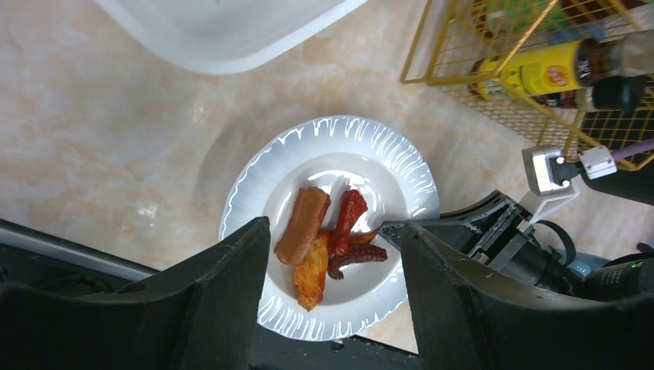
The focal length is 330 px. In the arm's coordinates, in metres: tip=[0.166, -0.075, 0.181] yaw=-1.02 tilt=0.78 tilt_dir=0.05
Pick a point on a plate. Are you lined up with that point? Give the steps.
Plate: at (339, 153)
Where the gripper would land if lowered straight down: (260, 177)
Offset right in the image ≈ 0.073 m
Offset up in the image ≈ 0.016 m
Image right, in the arm's axes = (cos(yaw), sin(yaw)) = (cos(-1.02), sin(-1.02)) = (0.523, -0.852)
Image up, in the arm's axes = (-sin(yaw), cos(yaw)) = (0.852, 0.523)
Move = offset right × image right + offset up × image up = 0.073 × (0.523, -0.852) + 0.016 × (0.852, 0.523) = (0.052, -0.054) m
Target = tip + move = (0.166, -0.075) + (0.052, -0.054) = (0.218, -0.129) m
Length of the move = √(0.052² + (-0.054)²) = 0.075 m
Lined up (within 0.02 m)? 0.075 ≥ 0.02, so no
